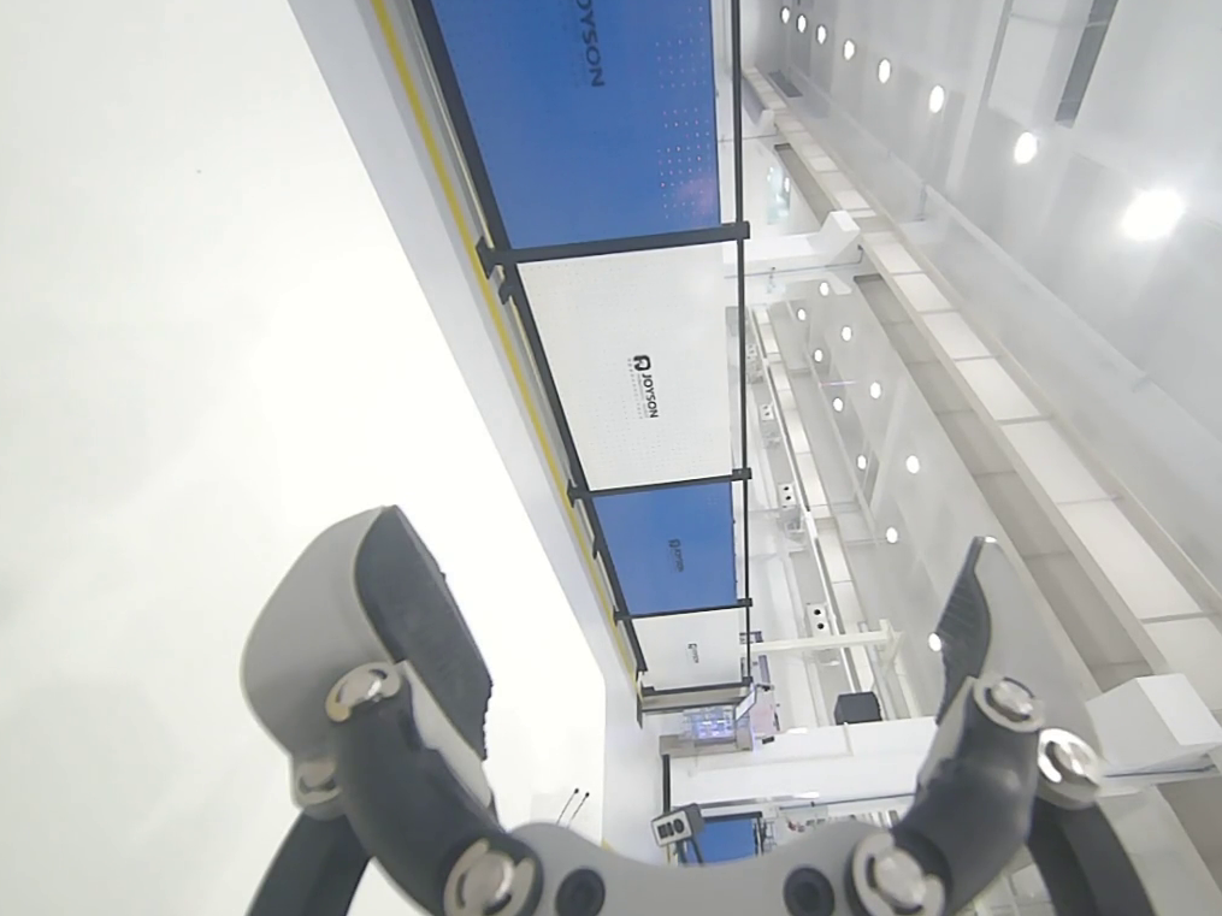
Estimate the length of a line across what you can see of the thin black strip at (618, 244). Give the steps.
Physical span ≈ 101.2 cm
Endpoints: (486, 261), (749, 229)
Span in the image = √((749 - 486)² + (261 - 229)²) = 265 px
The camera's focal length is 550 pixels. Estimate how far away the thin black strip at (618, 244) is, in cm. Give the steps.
Depth = focal length × physical span / span in the image = 550 × 101.2 / 265 = 210.0 cm
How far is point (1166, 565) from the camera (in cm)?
288.3
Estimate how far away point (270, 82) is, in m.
0.286
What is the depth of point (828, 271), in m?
5.475
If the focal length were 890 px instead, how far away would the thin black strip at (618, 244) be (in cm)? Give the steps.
Depth = focal length × physical span / span in the image = 890 × 101.2 / 265 = 339.9 cm
